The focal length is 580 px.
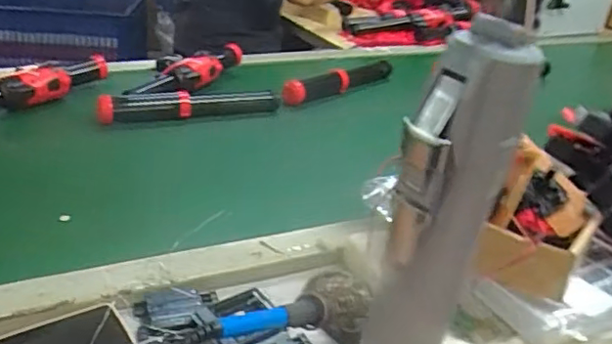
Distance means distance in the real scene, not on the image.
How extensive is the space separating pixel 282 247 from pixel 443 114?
44.7cm

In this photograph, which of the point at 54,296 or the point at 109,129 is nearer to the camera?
the point at 54,296

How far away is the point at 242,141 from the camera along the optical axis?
3.145 feet

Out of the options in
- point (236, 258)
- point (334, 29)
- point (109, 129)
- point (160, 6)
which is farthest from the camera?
point (160, 6)

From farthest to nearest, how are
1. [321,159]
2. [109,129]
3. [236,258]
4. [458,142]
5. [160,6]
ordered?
[160,6]
[321,159]
[109,129]
[236,258]
[458,142]

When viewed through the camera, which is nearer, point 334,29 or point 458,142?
point 458,142

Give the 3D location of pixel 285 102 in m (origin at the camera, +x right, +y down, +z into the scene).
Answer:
(-0.038, -0.126, 1.042)

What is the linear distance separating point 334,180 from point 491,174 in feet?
2.776

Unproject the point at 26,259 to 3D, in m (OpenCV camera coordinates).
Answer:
(-0.299, 0.094, 0.598)

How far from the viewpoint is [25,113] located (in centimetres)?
89.0

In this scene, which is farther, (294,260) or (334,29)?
(334,29)

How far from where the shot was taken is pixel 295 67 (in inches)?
51.82

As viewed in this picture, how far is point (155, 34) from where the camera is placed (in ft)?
8.972

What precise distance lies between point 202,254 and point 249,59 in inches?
28.52

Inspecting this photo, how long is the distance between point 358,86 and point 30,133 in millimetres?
610

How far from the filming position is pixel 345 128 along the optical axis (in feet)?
3.582

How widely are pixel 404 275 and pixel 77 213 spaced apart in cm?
52.0

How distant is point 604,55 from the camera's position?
1.747 meters

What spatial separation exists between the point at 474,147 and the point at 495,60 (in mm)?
31

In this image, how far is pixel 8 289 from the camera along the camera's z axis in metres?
0.526

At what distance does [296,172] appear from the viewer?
1039 mm

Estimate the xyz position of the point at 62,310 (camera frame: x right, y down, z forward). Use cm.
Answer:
(-22.6, 12.8, 52.0)

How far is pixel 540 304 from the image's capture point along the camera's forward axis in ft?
1.643
